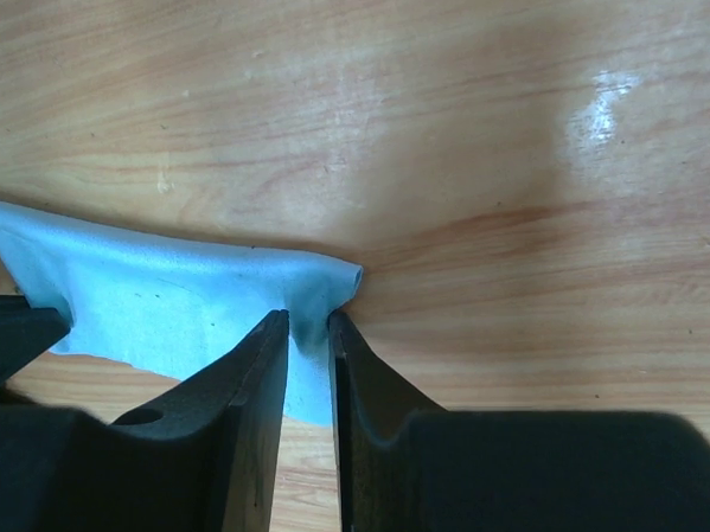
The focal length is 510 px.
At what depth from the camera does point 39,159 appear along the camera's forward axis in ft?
0.51

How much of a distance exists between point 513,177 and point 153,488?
0.317 feet

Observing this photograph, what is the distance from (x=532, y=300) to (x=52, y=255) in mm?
153

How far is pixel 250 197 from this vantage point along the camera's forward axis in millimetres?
139

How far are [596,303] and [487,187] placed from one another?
3.9cm

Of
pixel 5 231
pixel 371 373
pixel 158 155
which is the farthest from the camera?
pixel 5 231

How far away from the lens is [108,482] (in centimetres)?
3.9

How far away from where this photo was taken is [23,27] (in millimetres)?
133

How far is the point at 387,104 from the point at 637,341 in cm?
8.3

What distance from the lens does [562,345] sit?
0.439ft

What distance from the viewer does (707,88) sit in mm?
97

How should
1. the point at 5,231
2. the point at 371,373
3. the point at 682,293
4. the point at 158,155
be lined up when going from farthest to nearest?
the point at 5,231 → the point at 158,155 → the point at 682,293 → the point at 371,373

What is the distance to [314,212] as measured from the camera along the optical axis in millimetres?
135

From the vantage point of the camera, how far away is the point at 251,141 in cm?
13.0

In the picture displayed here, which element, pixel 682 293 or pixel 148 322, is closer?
pixel 682 293

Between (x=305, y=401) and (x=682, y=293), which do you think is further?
(x=305, y=401)

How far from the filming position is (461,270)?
0.13m

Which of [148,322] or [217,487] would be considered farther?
[148,322]

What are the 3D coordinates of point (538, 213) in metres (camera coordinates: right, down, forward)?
(0.042, -0.012, 0.118)

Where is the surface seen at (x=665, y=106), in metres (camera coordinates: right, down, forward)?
(0.060, -0.031, 0.101)

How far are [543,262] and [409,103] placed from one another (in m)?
0.05

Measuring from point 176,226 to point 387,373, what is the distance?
3.45 inches

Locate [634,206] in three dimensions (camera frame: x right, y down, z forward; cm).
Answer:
(6.0, -1.3, 11.2)
